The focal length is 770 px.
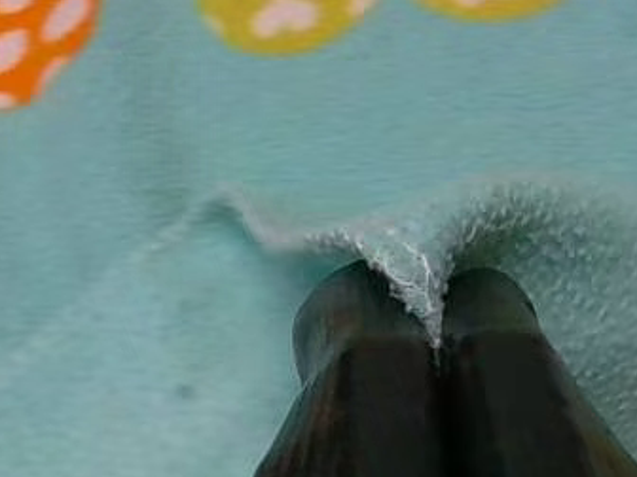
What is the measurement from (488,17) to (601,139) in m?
0.055

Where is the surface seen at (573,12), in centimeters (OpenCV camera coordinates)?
(7.3, -6.5, 21.9)

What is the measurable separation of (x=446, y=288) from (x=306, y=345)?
0.058 feet

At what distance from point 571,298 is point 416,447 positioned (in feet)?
0.179

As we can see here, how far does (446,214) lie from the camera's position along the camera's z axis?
9.4 centimetres

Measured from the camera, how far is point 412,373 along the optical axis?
0.069 metres

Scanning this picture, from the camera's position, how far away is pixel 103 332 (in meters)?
0.171

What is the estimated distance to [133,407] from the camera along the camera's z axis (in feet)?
0.506

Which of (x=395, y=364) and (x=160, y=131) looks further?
(x=160, y=131)

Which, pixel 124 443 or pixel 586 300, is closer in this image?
pixel 586 300

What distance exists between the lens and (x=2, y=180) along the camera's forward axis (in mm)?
223

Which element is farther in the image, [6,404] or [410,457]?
[6,404]

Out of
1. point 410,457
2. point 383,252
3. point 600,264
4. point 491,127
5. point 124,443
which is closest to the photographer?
point 410,457

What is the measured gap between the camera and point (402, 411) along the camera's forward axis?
0.065m

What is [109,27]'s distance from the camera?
9.88 inches

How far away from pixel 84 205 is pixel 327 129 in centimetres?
6.8

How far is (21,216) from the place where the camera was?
0.699ft

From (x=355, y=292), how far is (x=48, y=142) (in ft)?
0.549

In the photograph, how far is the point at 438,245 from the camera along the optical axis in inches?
3.55

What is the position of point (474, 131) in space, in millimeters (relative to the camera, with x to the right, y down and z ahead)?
(41, -28, 200)

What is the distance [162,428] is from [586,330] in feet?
0.268

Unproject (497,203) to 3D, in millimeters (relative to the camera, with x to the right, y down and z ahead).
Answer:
(23, -4, 97)

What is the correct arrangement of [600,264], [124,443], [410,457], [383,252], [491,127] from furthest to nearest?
[491,127], [124,443], [600,264], [383,252], [410,457]
